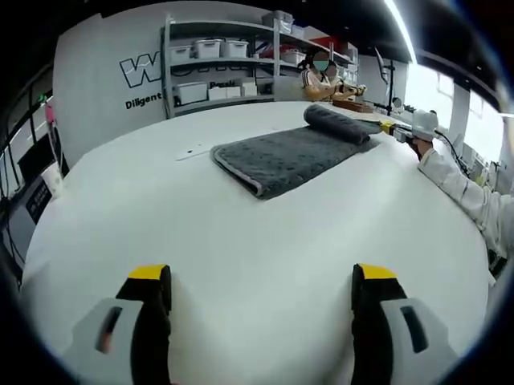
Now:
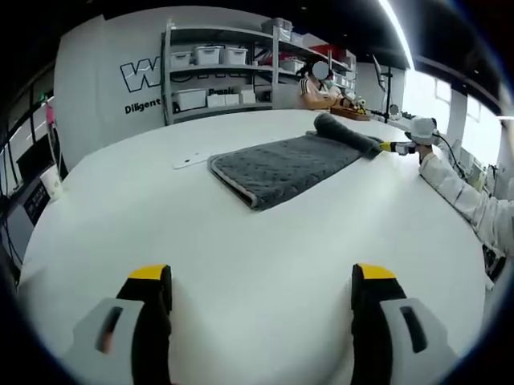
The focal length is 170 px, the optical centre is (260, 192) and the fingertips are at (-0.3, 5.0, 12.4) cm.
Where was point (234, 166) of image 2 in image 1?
[238, 155]
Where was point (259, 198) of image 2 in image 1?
[265, 187]
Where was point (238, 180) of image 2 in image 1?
[243, 169]
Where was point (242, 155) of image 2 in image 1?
[246, 145]
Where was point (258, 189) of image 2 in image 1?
[264, 178]
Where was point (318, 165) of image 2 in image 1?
[323, 155]
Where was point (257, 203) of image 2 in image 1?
[262, 192]
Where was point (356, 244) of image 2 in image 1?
[357, 239]
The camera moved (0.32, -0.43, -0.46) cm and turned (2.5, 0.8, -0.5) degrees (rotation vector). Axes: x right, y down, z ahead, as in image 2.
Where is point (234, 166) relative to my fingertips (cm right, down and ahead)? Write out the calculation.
In image 1: (238, 155)
Lens distortion: small
Corrected for the turn = (238, 155) rotated by (-2.5, -0.8, 0.5) degrees = (236, 162)
Disparity in y = 162 - 166 = -4 px, too small to triangulate
Depth by eye ≈ 26.6 cm
Right of the camera = (x - centre x) × depth / focal length = (234 - 260) × 26.6 / 170 = -4.1 cm
Down from the camera = (y - centre y) × depth / focal length = (166 - 192) × 26.6 / 170 = -4.1 cm
Offset = (right, down, depth) - fingertips = (-4.1, -4.1, 26.6) - (-0.3, 5.0, 12.4) = (-3.8, -9.1, 14.2) cm
Would the fingertips close on that exact spot? no
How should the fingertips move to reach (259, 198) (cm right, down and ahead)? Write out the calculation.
In image 1: (265, 187)
Lens distortion: small
Corrected for the turn = (265, 187) rotated by (-2.5, -0.8, 0.5) degrees = (263, 194)
Disparity in x = 263 - 259 = 4 px, too small to triangulate
Depth by eye ≈ 19.4 cm
Right of the camera = (x - centre x) × depth / focal length = (259 - 260) × 19.4 / 170 = -0.1 cm
Down from the camera = (y - centre y) × depth / focal length = (198 - 192) × 19.4 / 170 = 0.7 cm
Offset = (right, down, depth) - fingertips = (-0.1, 0.7, 19.4) - (-0.3, 5.0, 12.4) = (0.2, -4.3, 7.0) cm
Would the fingertips close on that exact spot? no
